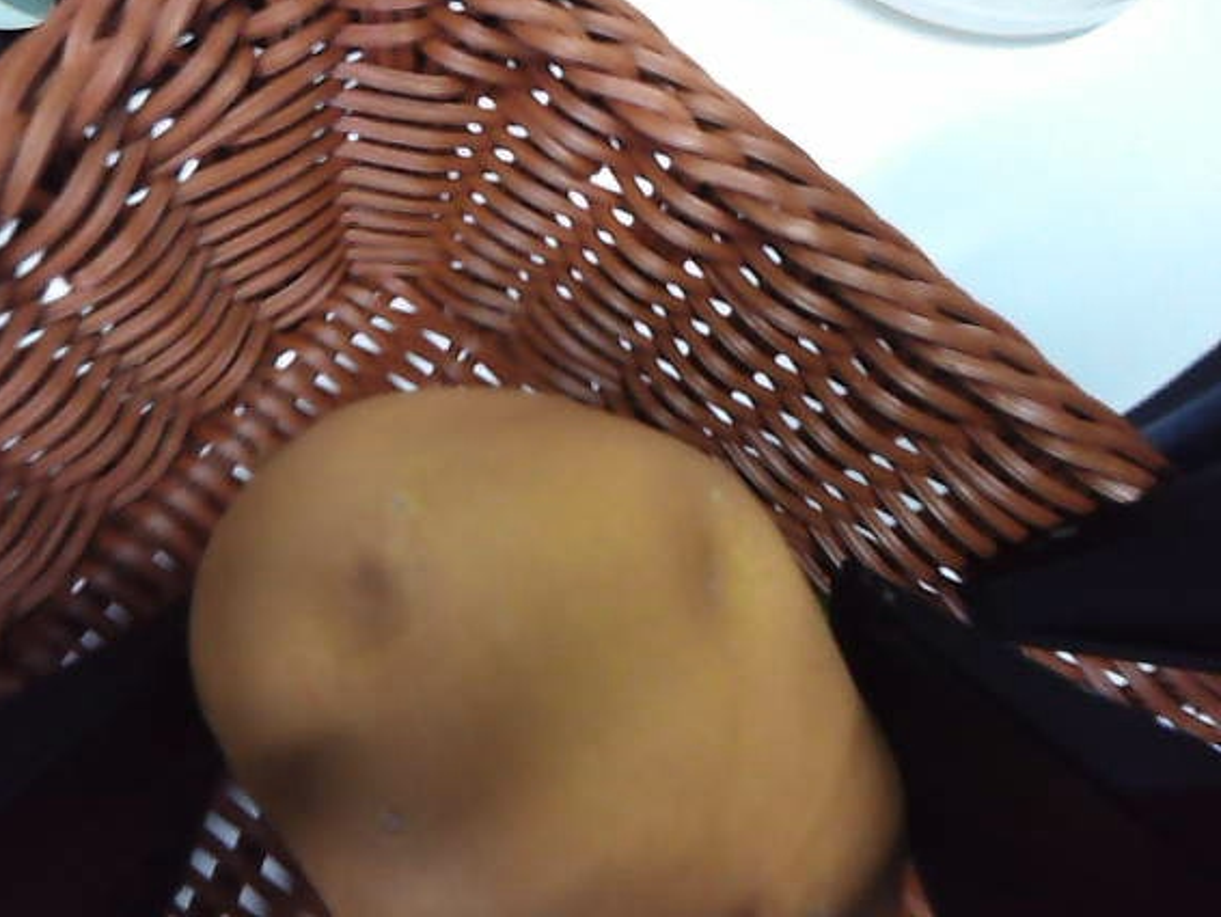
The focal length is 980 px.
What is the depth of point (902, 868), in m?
0.10
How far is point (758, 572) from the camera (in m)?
0.09
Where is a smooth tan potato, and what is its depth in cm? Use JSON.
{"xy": [540, 667], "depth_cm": 8.0}
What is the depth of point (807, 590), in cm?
10.1
